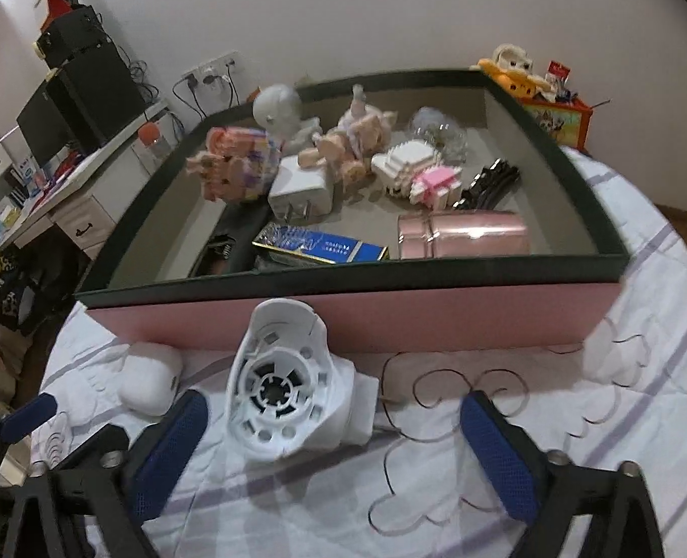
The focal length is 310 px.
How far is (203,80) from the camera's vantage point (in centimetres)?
88.3

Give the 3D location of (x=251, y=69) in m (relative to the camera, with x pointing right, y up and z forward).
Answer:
(-0.311, 0.743, 0.879)

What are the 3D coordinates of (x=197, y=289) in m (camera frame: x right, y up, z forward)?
(-0.058, -0.003, 0.115)

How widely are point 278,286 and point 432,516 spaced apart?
4.16 inches

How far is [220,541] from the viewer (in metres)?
0.094

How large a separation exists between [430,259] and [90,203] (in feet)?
3.361

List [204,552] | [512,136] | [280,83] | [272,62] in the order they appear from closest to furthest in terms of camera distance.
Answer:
[204,552] → [512,136] → [272,62] → [280,83]

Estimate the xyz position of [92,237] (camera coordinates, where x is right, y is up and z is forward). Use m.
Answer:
(-0.860, 0.166, 0.813)

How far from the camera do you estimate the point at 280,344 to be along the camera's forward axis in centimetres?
11.0

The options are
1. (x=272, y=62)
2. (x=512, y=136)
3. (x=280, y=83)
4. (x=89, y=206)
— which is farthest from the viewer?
(x=280, y=83)

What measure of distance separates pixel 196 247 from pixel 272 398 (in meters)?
0.159

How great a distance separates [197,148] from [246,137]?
12.5cm

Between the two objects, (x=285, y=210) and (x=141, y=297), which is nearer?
(x=141, y=297)

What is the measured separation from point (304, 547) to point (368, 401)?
0.227 feet

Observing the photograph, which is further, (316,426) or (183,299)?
(183,299)

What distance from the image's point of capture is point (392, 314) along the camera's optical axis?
0.111 m

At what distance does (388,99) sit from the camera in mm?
251

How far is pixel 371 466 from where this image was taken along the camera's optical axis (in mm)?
108

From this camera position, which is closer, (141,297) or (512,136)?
(141,297)

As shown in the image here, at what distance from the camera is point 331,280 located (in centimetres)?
10.3

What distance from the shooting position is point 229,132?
6.86 inches

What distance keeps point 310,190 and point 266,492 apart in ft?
0.554

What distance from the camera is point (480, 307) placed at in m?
0.102
